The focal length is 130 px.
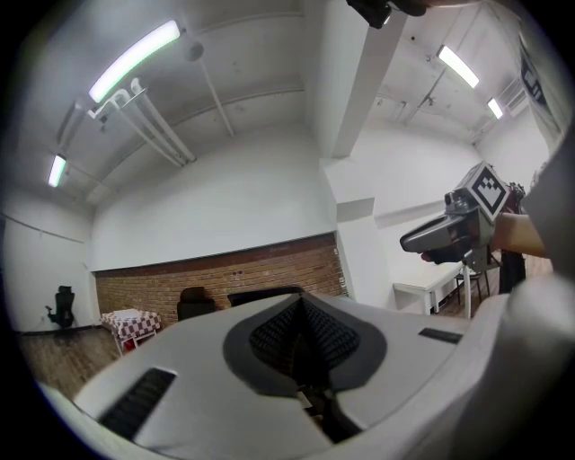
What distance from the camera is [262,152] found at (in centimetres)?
143.3

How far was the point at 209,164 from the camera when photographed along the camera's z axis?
4.607 ft

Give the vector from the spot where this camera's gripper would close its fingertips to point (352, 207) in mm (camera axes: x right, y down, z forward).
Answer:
(499, -246, 1032)

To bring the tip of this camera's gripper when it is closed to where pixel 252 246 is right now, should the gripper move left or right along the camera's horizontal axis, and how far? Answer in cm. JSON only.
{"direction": "left", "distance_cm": 40.3}

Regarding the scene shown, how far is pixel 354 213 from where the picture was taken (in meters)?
1.19

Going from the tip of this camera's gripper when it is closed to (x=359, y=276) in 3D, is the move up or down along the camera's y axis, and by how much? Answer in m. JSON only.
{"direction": "down", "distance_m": 0.359}

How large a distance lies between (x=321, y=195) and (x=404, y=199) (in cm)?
107.0

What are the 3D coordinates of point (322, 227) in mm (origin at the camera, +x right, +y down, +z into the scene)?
(252, -18, 1254)

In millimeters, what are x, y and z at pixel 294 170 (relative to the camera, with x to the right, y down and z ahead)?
(-10, -635, 1380)

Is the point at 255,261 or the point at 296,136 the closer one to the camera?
the point at 255,261

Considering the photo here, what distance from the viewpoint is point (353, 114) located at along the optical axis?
2.494 feet

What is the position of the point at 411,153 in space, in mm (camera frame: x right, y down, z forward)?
(1753, -1162, 1523)

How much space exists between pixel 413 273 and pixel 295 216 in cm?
144.3

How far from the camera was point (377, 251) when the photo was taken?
1.15 meters

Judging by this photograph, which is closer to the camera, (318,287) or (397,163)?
(318,287)

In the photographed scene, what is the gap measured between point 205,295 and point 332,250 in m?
1.38

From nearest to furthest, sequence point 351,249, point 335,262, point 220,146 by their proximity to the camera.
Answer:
point 351,249 < point 335,262 < point 220,146

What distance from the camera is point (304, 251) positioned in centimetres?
131.8

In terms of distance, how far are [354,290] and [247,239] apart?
1.06 metres

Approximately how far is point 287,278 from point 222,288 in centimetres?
68.3

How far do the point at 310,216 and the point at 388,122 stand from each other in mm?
2215

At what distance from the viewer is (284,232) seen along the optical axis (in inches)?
48.73

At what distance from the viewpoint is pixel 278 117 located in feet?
4.71

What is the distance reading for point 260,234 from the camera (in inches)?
48.38

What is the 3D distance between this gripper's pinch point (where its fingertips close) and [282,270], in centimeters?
122.2

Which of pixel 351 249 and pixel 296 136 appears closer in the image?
pixel 351 249

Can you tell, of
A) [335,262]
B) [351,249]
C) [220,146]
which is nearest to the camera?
[351,249]
